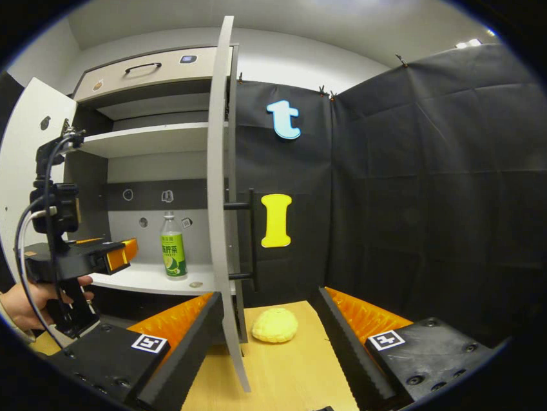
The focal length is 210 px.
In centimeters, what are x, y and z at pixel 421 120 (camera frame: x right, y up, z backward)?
(65.8, 41.4, -67.1)

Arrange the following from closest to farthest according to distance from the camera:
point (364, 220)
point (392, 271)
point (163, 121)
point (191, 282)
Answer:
point (191, 282)
point (163, 121)
point (392, 271)
point (364, 220)

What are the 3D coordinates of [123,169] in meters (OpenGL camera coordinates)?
(-0.587, 0.157, -0.645)

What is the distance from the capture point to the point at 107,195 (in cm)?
62.8

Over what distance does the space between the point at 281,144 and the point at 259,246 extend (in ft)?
2.239

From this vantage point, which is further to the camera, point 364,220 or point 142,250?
point 364,220

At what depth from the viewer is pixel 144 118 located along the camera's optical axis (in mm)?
631

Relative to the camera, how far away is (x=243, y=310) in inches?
18.50

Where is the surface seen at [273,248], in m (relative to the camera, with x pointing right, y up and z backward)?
(0.001, -0.279, -1.156)

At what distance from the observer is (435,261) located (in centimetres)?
61.4

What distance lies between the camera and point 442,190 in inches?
24.08

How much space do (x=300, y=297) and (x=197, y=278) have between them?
0.883 metres

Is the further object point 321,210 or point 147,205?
point 321,210

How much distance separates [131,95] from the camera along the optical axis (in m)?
0.425

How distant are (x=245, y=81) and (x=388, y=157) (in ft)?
3.315

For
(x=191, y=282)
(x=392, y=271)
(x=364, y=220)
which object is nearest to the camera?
(x=191, y=282)

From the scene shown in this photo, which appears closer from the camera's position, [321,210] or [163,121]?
[163,121]

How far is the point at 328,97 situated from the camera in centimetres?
130.7

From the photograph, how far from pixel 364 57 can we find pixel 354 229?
6.846ft

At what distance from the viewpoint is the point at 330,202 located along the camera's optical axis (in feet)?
4.146

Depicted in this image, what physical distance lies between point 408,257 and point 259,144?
101.2cm

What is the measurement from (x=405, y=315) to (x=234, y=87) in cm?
118.7

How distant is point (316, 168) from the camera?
4.046ft
